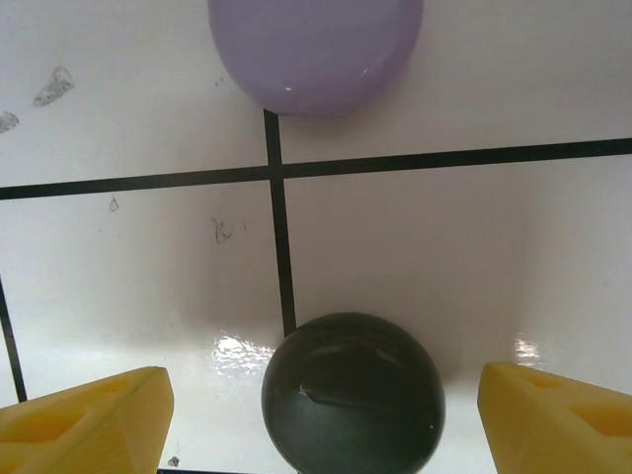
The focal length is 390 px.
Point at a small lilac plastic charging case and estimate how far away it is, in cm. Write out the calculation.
Position in the image: (312, 58)
Edge pixels: (221, 58), (408, 58)
Span in the image = 408 - 221 = 187 px
Real span ~ 4.3 cm
Distance = focal length * real span / span in the image = 390 * 4.3 / 187 = 9.0 cm
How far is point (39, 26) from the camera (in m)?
0.112
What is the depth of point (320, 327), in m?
0.106
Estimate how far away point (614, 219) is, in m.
0.099
